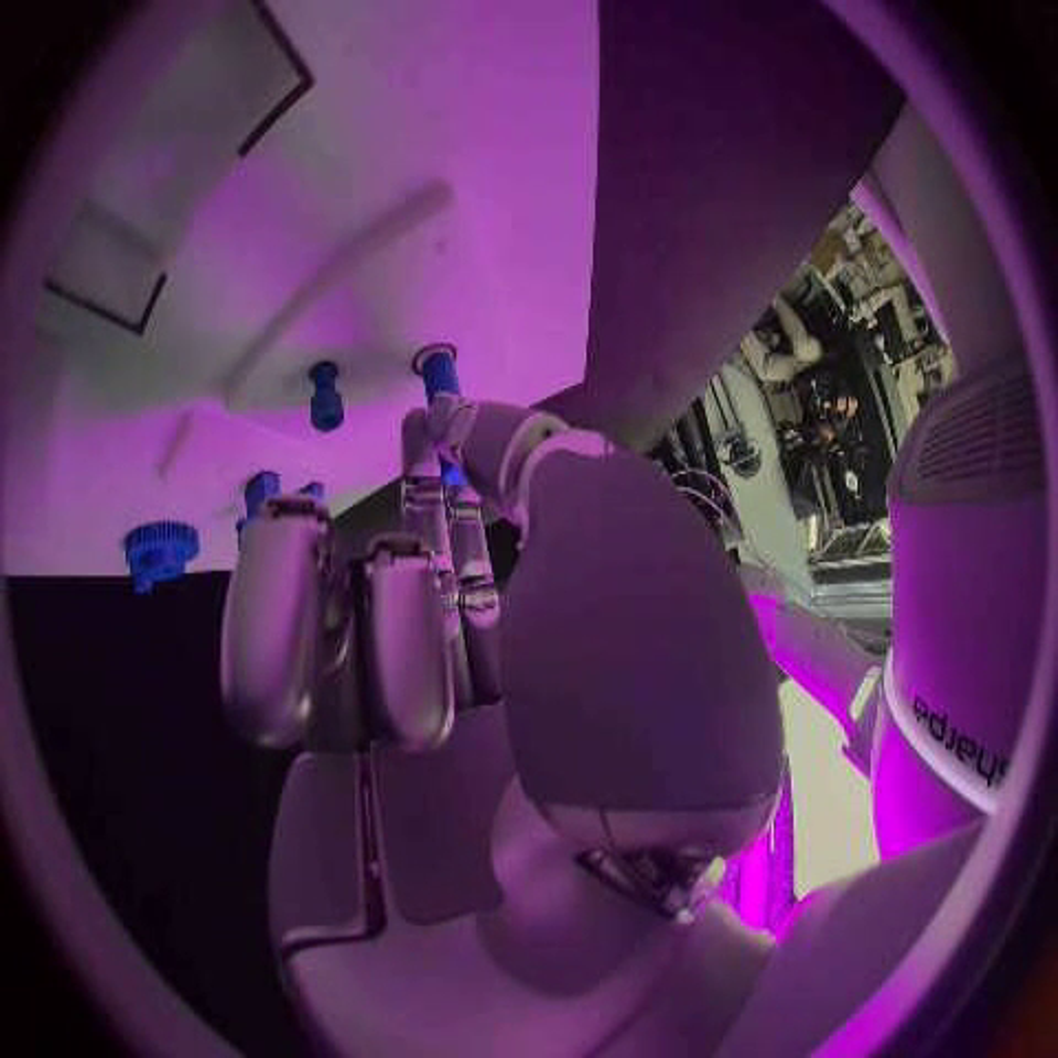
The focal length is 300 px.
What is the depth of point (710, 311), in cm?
17.9
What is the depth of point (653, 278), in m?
0.134
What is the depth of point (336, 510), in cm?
22.9
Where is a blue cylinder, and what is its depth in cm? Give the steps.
Pixel: (329, 408)
Edges: (324, 362), (328, 430)
Size in pixels = sqrt((328 - 324)^2 + (430 - 362)^2) = 68 px
Real size: about 2.3 cm
Distance from the camera = focal length * real size / size in pixels = 300 * 2.3 / 68 = 10.1 cm
